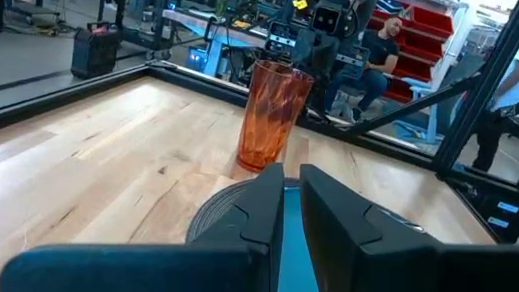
Along the gripper's pointing direction, the orange tumbler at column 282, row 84 lies ahead of the fingertips by 36.3 cm.
